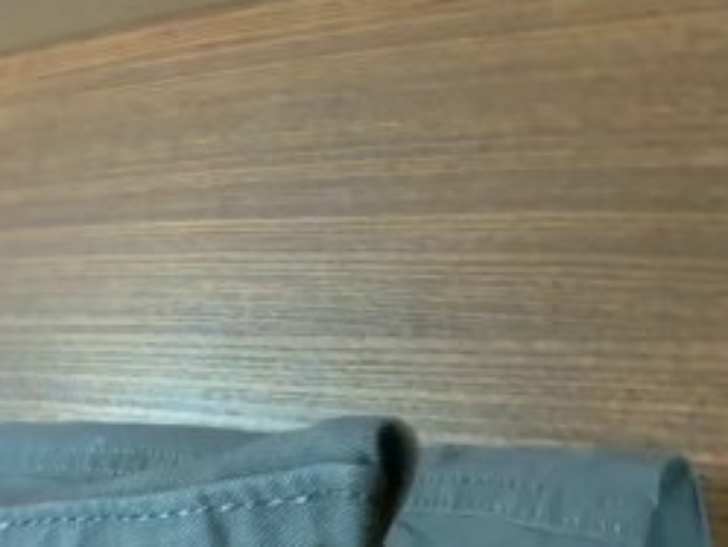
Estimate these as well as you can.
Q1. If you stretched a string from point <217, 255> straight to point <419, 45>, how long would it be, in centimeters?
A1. ~10 centimeters

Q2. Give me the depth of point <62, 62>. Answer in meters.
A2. ~0.41 meters

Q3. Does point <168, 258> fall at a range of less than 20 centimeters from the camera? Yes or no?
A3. no

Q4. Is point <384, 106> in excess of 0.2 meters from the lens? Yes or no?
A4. yes

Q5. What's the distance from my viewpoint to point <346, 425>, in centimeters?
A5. ~27 centimeters

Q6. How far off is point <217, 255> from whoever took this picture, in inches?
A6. ~13 inches

